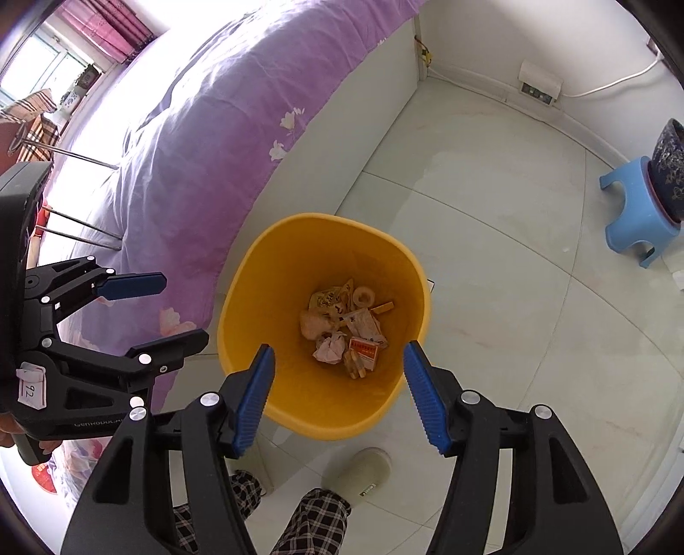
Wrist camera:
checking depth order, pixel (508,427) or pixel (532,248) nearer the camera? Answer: pixel (508,427)
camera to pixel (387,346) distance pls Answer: 438 millimetres
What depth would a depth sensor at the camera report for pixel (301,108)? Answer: 310 millimetres
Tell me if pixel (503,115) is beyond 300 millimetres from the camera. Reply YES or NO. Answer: YES
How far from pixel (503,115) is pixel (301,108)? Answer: 753 millimetres
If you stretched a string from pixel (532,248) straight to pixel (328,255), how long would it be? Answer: 536 millimetres
